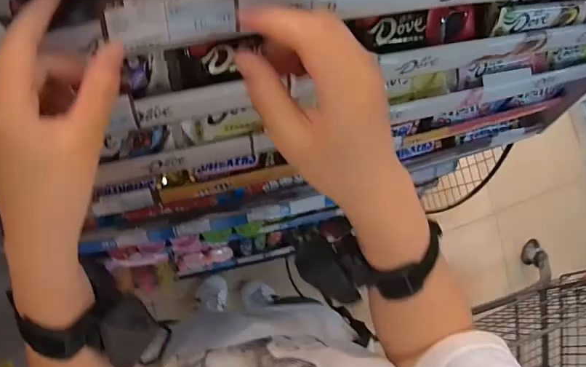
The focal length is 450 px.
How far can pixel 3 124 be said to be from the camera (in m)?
0.173

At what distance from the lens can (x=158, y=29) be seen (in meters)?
0.233

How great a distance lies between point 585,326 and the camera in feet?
3.282

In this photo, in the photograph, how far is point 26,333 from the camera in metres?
0.243

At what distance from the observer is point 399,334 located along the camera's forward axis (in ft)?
1.176

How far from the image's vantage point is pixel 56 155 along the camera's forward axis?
188mm

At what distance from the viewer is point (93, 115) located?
19.3 centimetres

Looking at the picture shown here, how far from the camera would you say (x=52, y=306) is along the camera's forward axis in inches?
9.03
